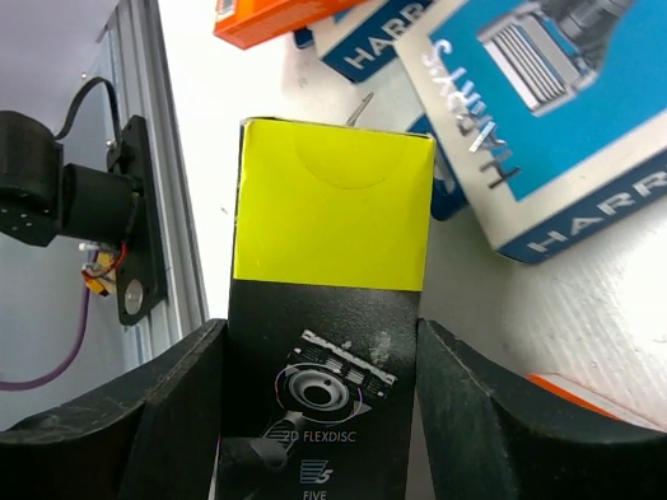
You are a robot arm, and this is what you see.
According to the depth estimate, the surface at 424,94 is two hundred nine millimetres from the camera.
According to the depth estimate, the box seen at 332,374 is one hundred thirty-four millimetres from the camera.
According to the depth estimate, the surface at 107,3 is five hundred seventy-seven millimetres from the camera.
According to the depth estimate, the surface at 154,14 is five hundred forty-six millimetres from the camera.
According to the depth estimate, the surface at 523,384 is ninety-one millimetres from the camera.
